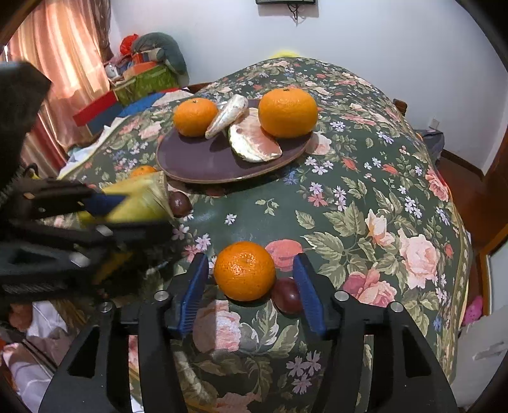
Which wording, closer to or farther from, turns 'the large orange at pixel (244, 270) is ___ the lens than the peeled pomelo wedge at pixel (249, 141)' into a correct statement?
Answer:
closer to
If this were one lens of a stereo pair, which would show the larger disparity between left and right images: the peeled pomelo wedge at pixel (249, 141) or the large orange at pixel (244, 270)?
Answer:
the large orange
